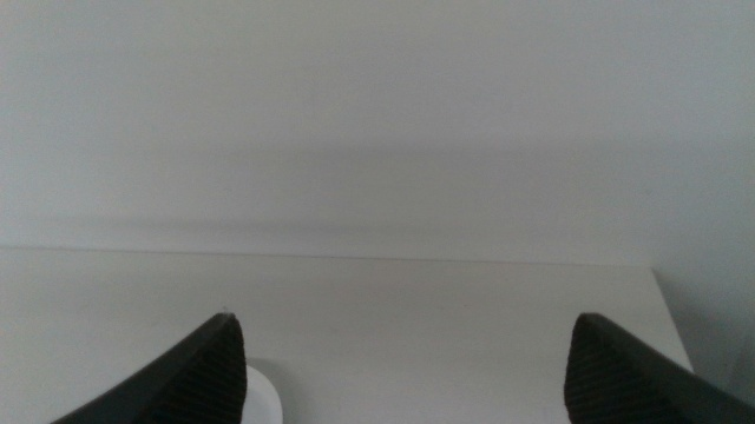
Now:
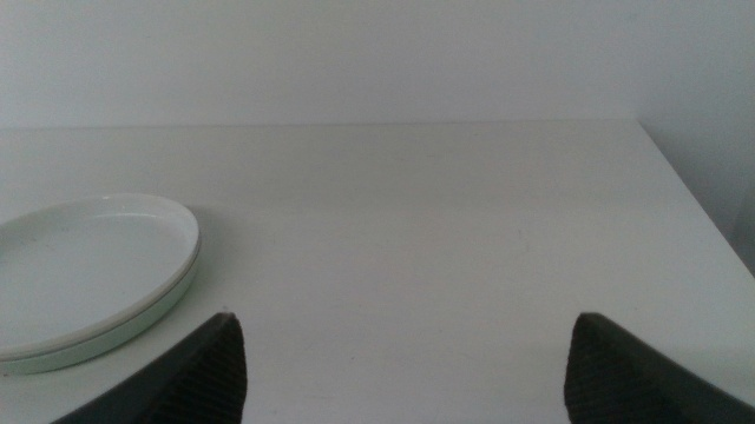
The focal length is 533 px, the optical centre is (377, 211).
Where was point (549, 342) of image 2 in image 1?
out of view
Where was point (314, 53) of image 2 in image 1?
[368, 202]
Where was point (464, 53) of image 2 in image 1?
[499, 207]
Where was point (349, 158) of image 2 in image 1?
[398, 302]
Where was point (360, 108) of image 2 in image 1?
[406, 244]
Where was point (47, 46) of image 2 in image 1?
[139, 187]
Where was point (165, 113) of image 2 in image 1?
[237, 239]
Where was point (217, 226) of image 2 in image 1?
[292, 386]
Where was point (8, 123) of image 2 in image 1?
[102, 240]
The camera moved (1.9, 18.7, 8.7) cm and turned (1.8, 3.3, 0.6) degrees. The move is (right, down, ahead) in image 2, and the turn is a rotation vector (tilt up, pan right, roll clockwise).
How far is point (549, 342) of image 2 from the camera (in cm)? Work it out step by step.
In image 1: out of view, so can't triangulate
Estimated depth ≈ 33.3 cm
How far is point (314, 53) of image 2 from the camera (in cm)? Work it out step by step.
In image 1: (368, 202)
Lens distortion: small
With the camera's turn undone = (368, 202) rotated by (-1.8, -3.3, -0.6) degrees = (337, 219)
Shift in y = 219 - 53 = 166 px
Pixels from centre = 219 - 211 = 8 px
Depth = (focal length × move down - pixels from centre × move ahead) / shift = (533 × 18.7 - 8 × 8.7) / 166 = (9967.1 - 69.6) / 166 = 9897.5 / 166 = 59.6 cm
